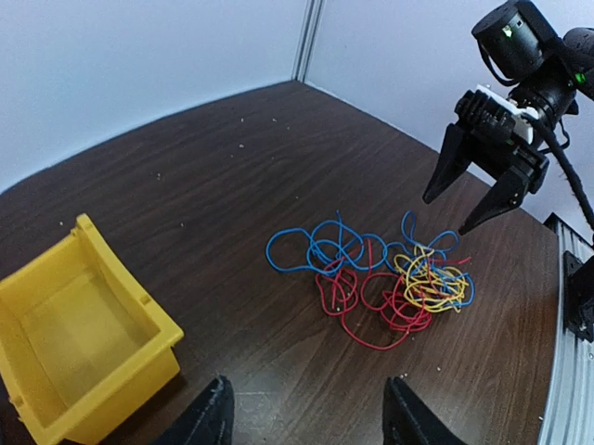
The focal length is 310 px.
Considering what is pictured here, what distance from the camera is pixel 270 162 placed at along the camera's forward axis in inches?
17.45

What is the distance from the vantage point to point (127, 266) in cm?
27.9

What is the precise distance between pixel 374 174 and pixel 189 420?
0.456 m

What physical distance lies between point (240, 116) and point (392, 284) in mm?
390

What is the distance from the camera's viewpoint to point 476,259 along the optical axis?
0.392m

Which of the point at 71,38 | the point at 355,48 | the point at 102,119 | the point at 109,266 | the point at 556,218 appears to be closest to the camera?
the point at 109,266

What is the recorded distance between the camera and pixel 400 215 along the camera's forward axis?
1.375 ft

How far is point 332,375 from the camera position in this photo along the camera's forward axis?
25.0 centimetres

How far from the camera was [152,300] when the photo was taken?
0.597ft

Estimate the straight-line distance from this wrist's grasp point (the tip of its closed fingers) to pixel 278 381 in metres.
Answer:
0.162

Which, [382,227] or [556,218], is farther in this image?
[556,218]

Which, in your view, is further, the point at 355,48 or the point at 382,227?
the point at 355,48

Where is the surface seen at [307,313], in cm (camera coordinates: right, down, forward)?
(0.3, 7.7, 28.9)

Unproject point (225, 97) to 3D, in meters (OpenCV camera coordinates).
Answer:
(-0.159, -0.270, 0.575)

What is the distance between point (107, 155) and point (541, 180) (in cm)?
53.6

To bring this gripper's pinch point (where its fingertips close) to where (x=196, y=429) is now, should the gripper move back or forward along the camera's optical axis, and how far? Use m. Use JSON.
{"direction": "back", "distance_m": 0.032}

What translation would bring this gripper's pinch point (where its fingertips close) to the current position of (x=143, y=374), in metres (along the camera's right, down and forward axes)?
(-0.106, 0.040, 0.078)

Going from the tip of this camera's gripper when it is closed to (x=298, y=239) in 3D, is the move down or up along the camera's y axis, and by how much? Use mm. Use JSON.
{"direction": "up", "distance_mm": 44}

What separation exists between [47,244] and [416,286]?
1.353 feet

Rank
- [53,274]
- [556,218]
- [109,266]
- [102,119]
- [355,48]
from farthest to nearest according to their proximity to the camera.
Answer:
[355,48] > [556,218] > [102,119] > [53,274] > [109,266]

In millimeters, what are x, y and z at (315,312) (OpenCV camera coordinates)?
(10, 77, 290)

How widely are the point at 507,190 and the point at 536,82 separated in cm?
12.5

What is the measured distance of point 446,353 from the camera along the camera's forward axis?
28.2cm

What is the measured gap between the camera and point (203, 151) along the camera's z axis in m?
0.433

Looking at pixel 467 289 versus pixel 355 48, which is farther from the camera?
pixel 355 48

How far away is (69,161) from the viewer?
0.364m

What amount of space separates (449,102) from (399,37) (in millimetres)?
179
